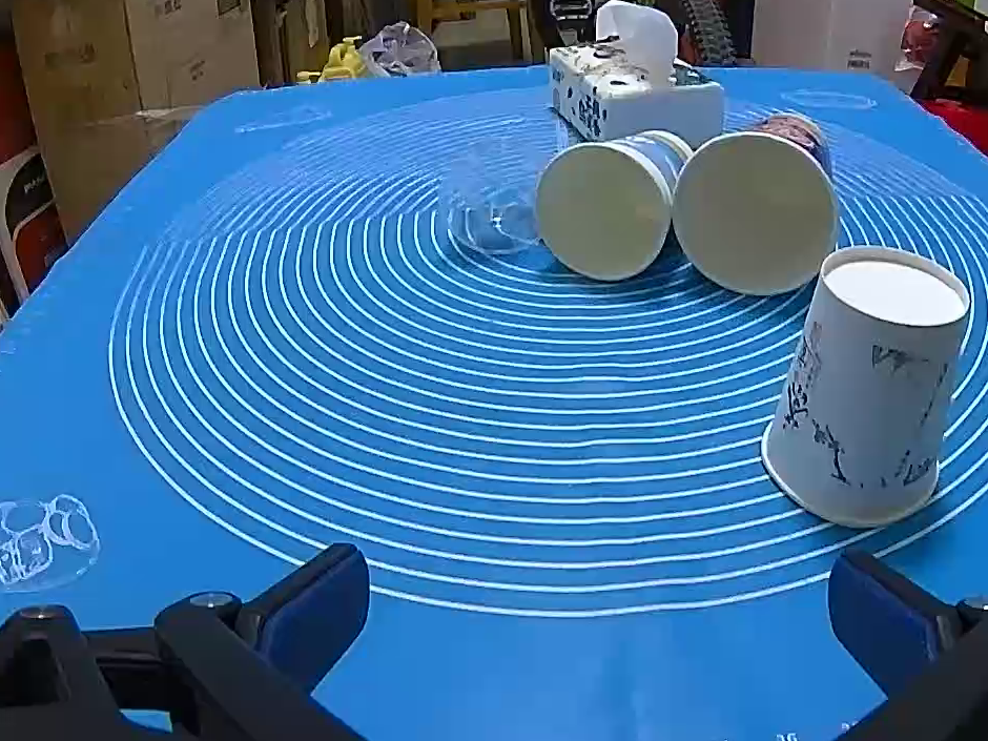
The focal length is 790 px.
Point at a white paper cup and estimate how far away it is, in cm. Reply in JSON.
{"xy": [856, 429], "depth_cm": 24.6}
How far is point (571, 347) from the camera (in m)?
0.349
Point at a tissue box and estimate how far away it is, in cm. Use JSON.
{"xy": [599, 93], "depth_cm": 50.5}
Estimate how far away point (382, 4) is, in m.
2.081
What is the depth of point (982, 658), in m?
0.081
